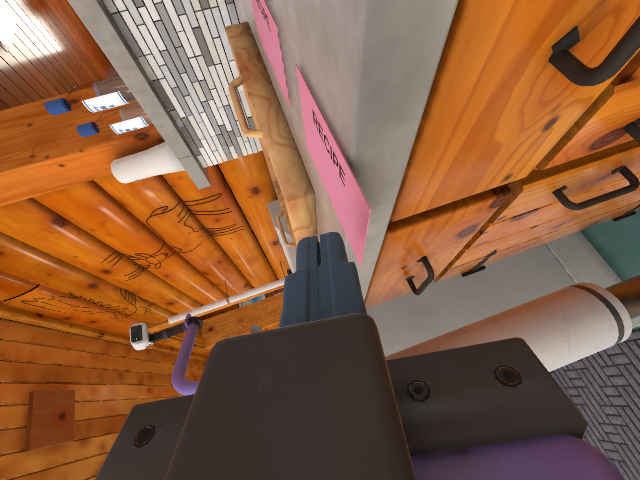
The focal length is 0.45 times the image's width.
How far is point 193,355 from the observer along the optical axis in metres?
3.08

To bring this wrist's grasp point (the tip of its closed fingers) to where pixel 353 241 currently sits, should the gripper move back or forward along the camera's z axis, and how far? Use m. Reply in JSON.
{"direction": "forward", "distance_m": 0.055}

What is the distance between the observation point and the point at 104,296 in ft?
5.10

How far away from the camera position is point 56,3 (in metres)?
2.78

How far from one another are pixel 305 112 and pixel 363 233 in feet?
0.37

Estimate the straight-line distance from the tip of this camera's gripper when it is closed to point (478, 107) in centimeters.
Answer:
14.2

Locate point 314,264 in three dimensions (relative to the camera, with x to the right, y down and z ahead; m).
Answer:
(-0.002, 0.010, 0.129)

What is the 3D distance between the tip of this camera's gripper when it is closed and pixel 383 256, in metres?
0.24

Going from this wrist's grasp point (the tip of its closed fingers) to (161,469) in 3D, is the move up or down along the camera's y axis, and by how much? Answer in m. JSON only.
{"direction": "down", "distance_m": 0.037}

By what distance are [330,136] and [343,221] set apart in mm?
66

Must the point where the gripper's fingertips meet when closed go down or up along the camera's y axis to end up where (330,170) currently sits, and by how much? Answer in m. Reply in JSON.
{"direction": "up", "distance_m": 0.057}

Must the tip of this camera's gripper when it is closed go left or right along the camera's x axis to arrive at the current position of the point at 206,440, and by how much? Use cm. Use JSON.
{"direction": "left", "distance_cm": 1.8}

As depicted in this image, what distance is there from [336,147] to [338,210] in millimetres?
63

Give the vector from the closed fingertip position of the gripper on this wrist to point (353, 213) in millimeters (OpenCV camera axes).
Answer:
(18, -25, 29)

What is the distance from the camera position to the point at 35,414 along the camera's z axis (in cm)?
134.0

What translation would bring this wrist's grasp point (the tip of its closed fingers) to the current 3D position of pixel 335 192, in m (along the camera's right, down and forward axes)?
(0.009, -0.043, 0.061)

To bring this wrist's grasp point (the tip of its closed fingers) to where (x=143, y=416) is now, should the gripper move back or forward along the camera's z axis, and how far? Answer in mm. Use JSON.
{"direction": "back", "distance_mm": 86}

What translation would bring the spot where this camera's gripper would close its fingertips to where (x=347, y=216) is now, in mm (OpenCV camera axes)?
(16, -25, 48)

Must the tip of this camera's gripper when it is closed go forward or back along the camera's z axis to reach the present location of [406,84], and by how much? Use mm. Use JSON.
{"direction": "back", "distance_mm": 25}

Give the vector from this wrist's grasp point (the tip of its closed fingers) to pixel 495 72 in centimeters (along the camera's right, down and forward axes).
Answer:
(9.8, -10.4, 1.5)
